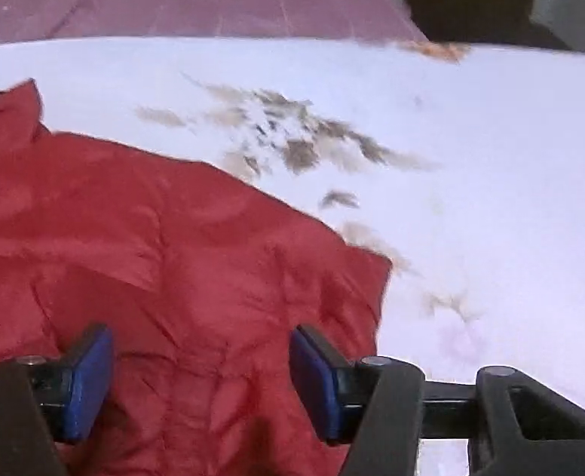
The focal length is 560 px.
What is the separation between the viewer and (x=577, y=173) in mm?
403

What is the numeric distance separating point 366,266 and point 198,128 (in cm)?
18.1

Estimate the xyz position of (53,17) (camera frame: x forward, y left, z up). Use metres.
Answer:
(1.138, 0.543, 0.509)

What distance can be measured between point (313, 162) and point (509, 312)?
0.167 m

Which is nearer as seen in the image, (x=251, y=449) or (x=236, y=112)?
(x=251, y=449)

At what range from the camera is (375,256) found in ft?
0.972

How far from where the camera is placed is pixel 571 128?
18.07 inches

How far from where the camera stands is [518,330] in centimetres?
27.9

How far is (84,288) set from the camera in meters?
0.259

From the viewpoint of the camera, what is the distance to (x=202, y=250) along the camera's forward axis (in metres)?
0.290

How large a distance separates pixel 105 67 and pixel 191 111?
0.364 ft

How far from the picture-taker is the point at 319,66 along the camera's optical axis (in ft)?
1.624

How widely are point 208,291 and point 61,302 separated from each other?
0.235ft

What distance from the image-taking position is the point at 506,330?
279 millimetres

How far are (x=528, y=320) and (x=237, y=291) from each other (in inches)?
6.20

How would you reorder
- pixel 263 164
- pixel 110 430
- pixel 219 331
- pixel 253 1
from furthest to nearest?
pixel 253 1, pixel 263 164, pixel 219 331, pixel 110 430

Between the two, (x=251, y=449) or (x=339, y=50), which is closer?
(x=251, y=449)

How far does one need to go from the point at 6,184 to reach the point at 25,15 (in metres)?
1.160

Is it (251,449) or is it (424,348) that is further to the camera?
(424,348)

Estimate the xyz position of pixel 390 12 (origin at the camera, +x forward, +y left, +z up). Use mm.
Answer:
(1353, -268, 572)

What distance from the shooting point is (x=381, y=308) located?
0.908 ft

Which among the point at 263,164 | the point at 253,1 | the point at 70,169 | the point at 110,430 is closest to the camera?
the point at 110,430

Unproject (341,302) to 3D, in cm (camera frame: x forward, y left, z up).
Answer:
(26.7, -2.4, -3.1)
